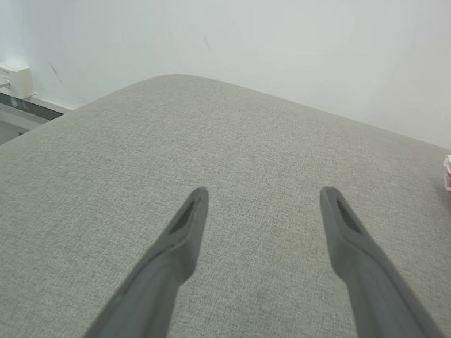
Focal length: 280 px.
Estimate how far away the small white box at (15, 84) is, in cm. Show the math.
Real size ≈ 10.3 cm
Edges: (10, 62), (18, 97)
Size in pixels = √((18 − 10)² + (97 − 62)²) = 36 px
Distance from the camera = focal length × real size ÷ size in pixels = 280 × 10.3 ÷ 36 = 80.1 cm
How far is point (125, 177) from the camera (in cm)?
25.3
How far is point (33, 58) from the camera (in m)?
0.768
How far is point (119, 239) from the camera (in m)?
0.207
